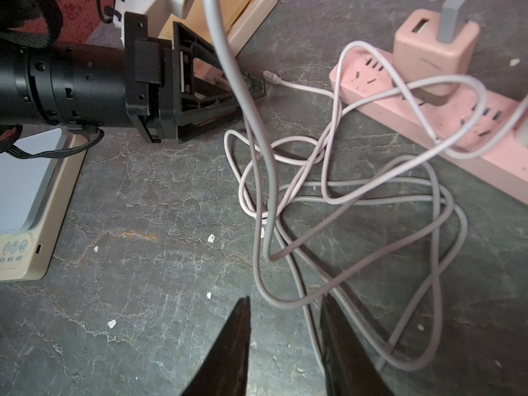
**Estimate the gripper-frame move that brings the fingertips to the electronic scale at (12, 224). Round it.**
left by 30 cm, down by 8 cm, forward by 16 cm

